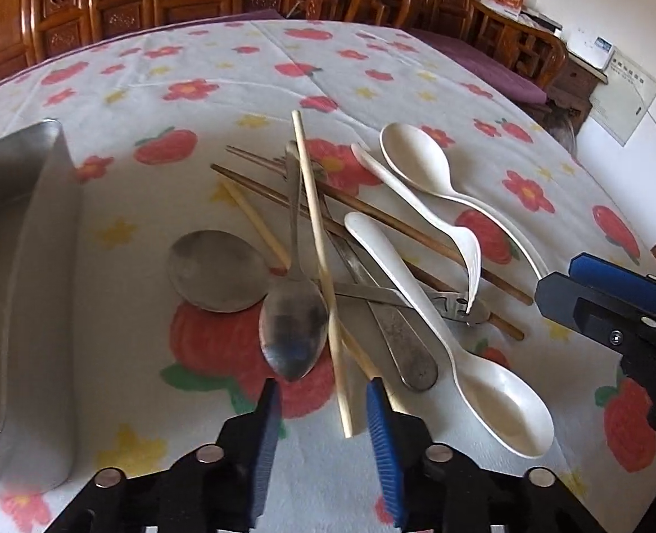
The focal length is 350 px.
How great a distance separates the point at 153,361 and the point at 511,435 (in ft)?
0.551

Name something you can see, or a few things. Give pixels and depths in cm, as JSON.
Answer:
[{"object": "utensils", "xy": [354, 269], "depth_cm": 18.3}, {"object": "table", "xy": [268, 60], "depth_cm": 36.2}]

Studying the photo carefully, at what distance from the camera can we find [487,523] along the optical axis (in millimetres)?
48

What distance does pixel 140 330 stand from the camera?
0.143 metres

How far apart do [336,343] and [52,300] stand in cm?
13.2

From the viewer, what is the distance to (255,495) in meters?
0.067

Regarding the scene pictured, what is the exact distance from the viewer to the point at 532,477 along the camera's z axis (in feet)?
0.195

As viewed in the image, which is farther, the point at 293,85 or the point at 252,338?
the point at 293,85

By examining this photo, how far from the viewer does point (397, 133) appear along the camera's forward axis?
0.237m

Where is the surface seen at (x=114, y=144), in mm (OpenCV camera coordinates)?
(-169, -103, 227)

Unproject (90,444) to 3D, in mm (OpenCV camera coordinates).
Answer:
(-101, 72, 106)

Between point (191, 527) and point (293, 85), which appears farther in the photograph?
point (293, 85)

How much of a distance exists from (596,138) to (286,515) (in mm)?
1944

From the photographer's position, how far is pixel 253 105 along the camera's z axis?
0.281 meters

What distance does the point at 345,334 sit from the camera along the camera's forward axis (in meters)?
0.156

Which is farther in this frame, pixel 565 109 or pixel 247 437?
pixel 565 109

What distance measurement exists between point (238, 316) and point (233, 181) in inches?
3.86

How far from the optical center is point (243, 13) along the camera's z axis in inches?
36.16
